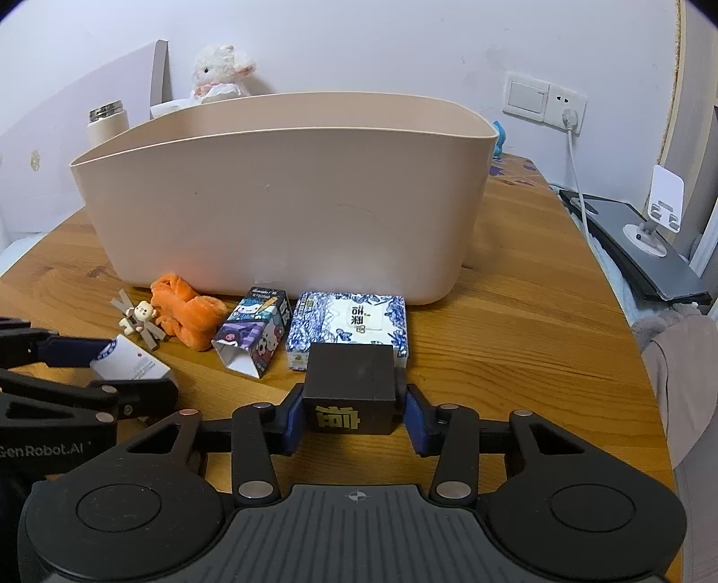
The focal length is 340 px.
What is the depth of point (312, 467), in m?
0.142
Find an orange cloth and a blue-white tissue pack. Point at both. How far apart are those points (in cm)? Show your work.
Orange cloth: at (190, 316), depth ≈ 18.3 cm
Blue-white tissue pack: at (345, 318), depth ≈ 18.3 cm
Gap in the image plane ≈ 9.3 cm
Depth gap = 18.3 − 18.3 = 0.0 cm
Straight-line distance = √(gap in the image plane² + depth gap²) = √(9.3² + 0.0²) = 9.3 cm
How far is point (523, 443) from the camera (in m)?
0.070
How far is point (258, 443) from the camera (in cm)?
7.5
